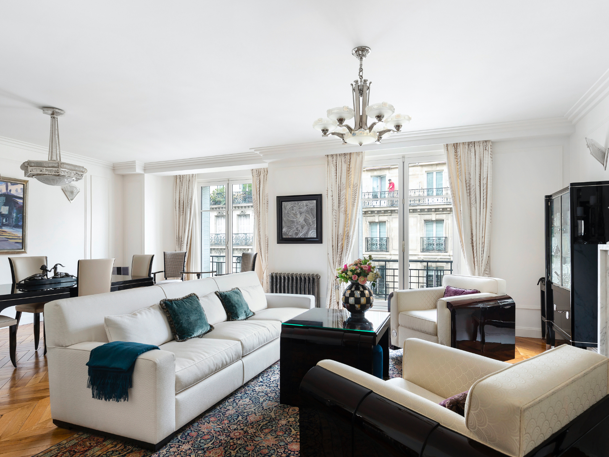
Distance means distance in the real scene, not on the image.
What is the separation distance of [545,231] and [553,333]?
1.20 m

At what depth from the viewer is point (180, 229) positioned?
745 centimetres

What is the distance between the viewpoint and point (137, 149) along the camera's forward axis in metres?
6.07

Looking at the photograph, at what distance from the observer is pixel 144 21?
252cm

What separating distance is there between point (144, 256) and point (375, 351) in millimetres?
3929

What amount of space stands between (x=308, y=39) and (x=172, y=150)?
4017 mm

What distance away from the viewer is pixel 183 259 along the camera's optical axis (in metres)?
6.59

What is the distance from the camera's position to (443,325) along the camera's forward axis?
3.42 metres

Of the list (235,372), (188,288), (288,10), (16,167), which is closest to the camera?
(288,10)

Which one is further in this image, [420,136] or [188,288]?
[420,136]

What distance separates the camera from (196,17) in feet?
8.15

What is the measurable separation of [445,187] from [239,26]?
3.77 metres

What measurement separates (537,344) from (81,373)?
15.0 ft

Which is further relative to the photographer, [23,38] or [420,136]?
[420,136]

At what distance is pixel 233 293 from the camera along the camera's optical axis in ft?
12.7

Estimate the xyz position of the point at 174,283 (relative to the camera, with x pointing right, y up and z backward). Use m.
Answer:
(-1.20, -0.51, -3.55)

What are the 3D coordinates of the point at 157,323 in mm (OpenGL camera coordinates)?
(-1113, -721, -2888)

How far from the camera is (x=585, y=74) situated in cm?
333

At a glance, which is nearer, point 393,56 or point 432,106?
point 393,56

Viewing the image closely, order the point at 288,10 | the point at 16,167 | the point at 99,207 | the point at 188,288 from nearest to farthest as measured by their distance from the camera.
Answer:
the point at 288,10 < the point at 188,288 < the point at 16,167 < the point at 99,207

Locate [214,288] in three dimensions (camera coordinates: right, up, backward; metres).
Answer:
(-0.93, -0.62, -3.93)

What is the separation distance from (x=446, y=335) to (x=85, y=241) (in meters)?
6.07

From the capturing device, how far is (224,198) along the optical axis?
24.3 feet
